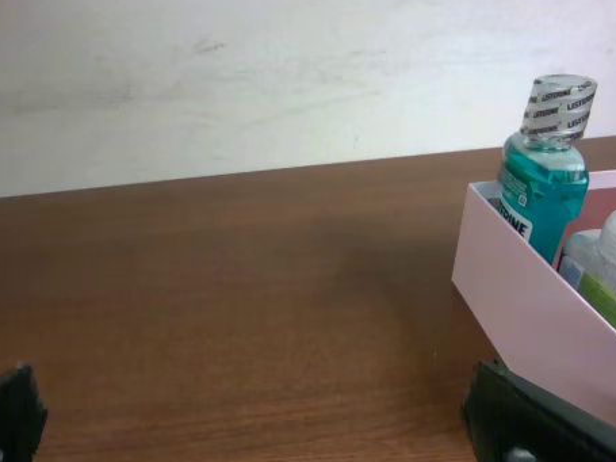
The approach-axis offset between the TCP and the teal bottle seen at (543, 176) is 17.1 cm.
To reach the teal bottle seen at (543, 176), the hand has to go right.
